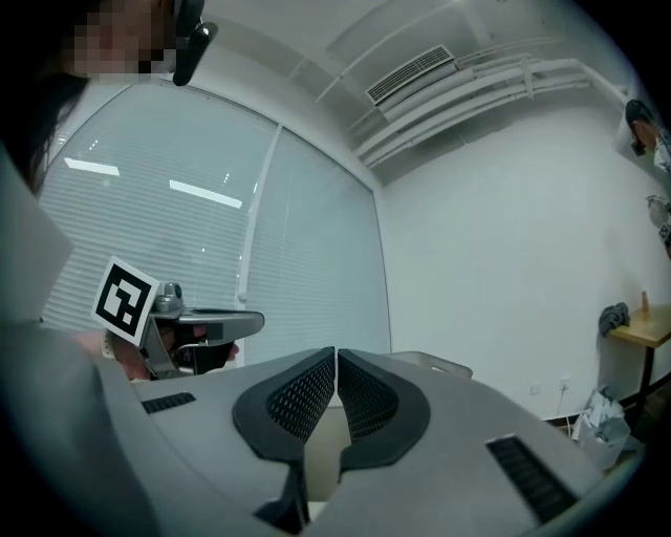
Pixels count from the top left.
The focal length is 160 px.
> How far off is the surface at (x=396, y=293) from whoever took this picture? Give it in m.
1.366 metres
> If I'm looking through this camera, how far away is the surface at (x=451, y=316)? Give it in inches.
40.4 inches
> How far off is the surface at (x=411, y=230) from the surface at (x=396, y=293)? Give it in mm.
619 millimetres
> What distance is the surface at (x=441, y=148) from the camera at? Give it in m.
1.342 metres
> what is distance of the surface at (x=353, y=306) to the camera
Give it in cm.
98.7 centimetres
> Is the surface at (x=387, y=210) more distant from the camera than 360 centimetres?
No
